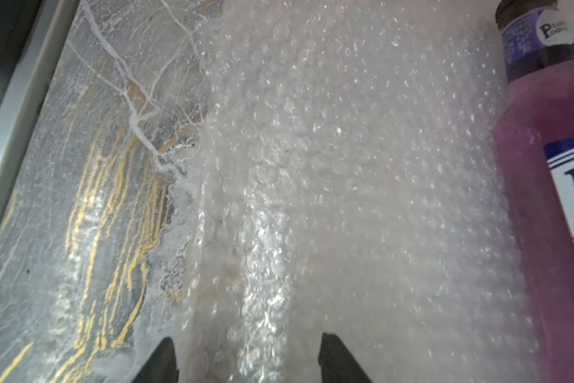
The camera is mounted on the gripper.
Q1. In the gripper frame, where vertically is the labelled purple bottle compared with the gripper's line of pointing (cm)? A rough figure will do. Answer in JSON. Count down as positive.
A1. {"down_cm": -3}

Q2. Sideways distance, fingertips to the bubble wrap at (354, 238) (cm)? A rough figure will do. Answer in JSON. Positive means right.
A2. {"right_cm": 5}

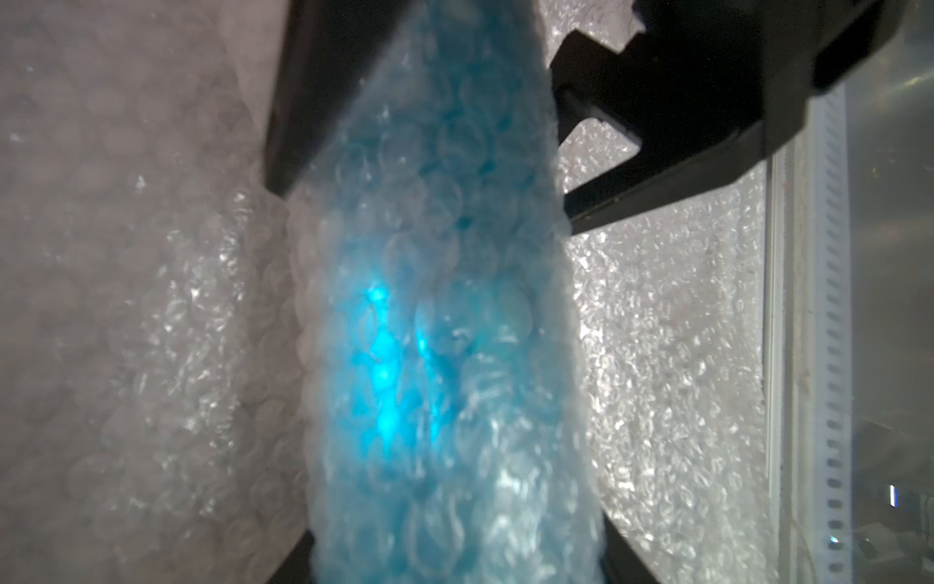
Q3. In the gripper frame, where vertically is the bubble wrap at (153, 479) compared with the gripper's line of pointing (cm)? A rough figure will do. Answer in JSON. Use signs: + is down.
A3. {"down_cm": -1}

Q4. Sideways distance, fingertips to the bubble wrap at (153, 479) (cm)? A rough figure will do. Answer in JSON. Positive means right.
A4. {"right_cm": -8}

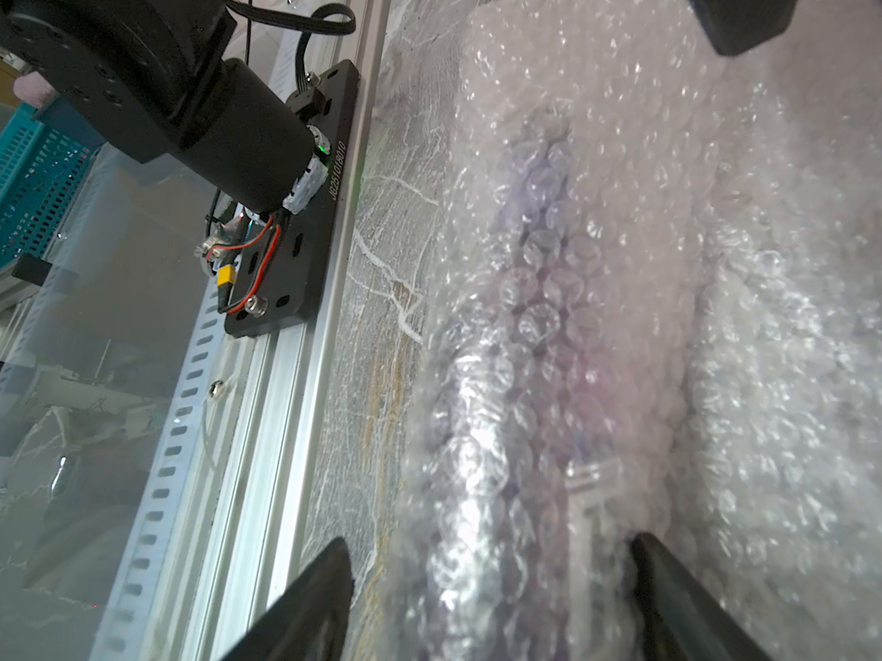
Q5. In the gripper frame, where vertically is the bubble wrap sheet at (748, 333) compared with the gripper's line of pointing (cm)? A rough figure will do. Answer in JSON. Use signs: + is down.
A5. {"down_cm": -4}

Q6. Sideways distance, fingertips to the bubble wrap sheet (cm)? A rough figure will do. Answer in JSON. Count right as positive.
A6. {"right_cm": 7}

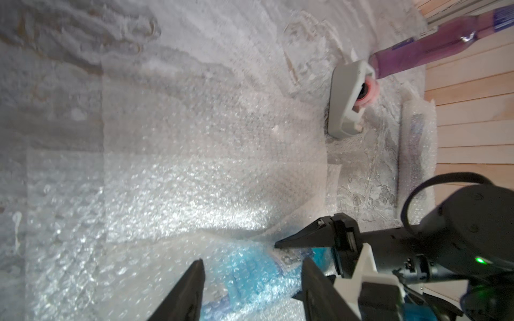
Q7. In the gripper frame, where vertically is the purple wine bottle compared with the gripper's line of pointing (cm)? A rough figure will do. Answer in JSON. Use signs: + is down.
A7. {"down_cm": -13}

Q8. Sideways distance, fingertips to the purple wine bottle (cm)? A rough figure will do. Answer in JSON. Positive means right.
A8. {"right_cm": 31}

